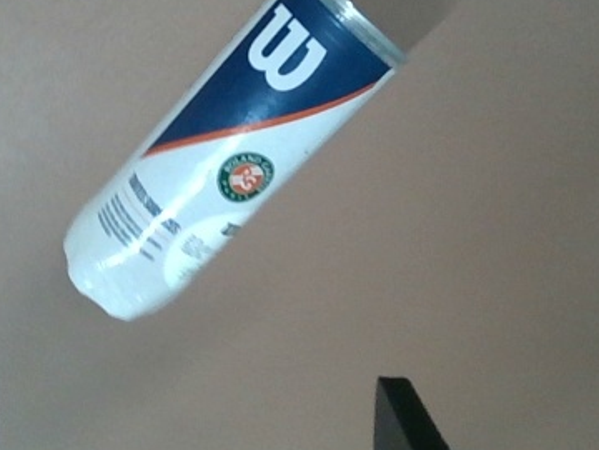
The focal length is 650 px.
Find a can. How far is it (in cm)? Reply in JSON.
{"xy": [308, 60], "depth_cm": 30.1}
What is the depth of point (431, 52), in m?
0.366
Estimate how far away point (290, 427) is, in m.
0.462
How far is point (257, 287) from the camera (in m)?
0.426
